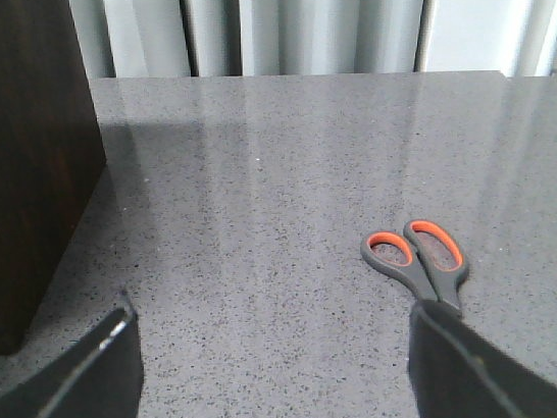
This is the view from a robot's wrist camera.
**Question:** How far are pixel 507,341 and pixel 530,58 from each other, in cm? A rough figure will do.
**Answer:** Roughly 52 cm.

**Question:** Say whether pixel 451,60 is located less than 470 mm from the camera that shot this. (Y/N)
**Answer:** N.

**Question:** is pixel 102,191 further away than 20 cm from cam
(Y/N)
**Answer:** Y.

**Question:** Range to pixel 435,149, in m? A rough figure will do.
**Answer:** 0.55 m or so.

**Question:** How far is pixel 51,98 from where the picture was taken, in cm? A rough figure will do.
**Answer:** Around 39 cm.

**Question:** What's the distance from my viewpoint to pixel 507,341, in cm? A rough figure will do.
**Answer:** Estimated at 34 cm.

